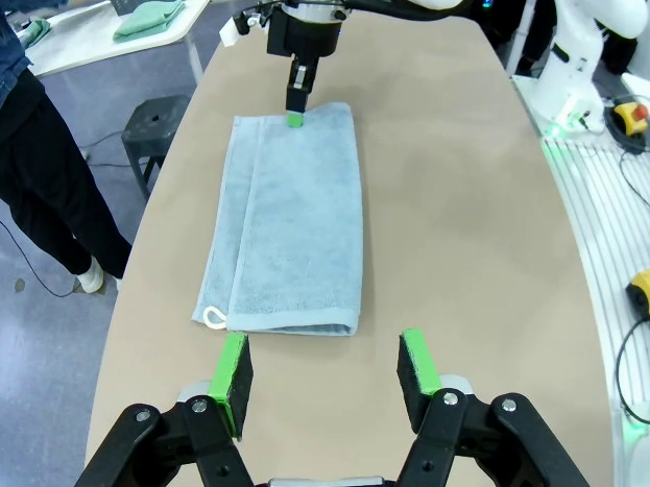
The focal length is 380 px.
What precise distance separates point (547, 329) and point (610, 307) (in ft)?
0.944

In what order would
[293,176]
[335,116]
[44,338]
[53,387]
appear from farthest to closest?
[44,338], [53,387], [335,116], [293,176]

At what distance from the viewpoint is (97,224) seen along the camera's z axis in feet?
3.485

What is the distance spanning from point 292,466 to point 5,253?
208.3cm

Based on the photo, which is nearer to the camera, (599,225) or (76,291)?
(599,225)

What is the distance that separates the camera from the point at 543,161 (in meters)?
0.518

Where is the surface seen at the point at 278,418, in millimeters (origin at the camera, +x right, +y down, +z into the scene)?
(-47, 174, 347)

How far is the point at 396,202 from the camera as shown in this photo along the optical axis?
1.573 ft

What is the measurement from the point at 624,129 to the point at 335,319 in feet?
3.039

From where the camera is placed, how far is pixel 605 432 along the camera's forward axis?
0.306 meters

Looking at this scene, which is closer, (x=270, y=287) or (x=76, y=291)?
(x=270, y=287)

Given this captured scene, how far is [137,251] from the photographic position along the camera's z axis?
45.7 cm

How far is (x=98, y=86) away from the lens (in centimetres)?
227.3

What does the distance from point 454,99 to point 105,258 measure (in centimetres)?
119.3

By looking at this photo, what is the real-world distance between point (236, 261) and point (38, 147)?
0.744 m

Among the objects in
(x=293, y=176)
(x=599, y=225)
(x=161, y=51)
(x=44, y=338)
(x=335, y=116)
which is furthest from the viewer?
(x=161, y=51)

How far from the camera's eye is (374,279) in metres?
0.424

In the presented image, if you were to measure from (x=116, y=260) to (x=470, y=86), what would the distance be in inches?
48.69

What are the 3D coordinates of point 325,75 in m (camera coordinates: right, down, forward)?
(0.000, -0.303, 0.639)

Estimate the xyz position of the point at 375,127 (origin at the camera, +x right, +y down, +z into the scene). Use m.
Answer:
(0.076, -0.176, 0.556)

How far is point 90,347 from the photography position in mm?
1278

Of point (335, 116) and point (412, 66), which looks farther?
point (412, 66)

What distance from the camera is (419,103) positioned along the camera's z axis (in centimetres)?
58.8
